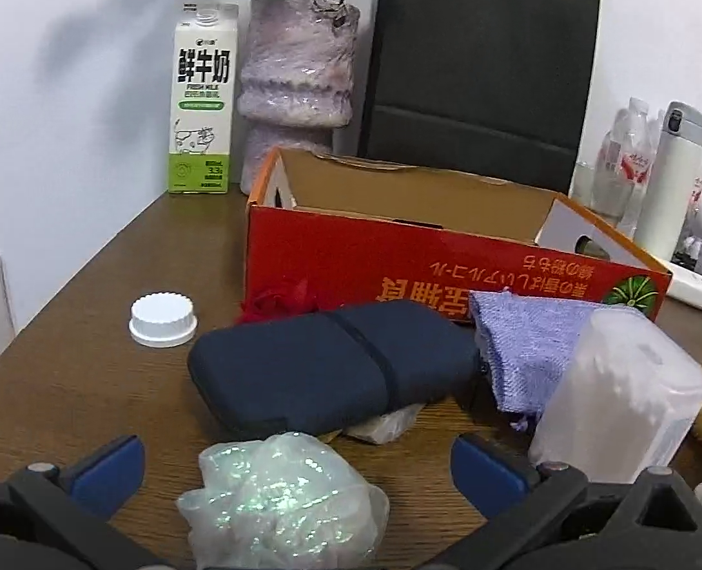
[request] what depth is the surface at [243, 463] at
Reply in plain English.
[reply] The depth is 13 centimetres.
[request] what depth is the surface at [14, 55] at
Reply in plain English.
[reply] The depth is 54 centimetres.
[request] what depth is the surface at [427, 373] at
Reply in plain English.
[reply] The depth is 22 centimetres.
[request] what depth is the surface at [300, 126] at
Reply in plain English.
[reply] The depth is 51 centimetres.
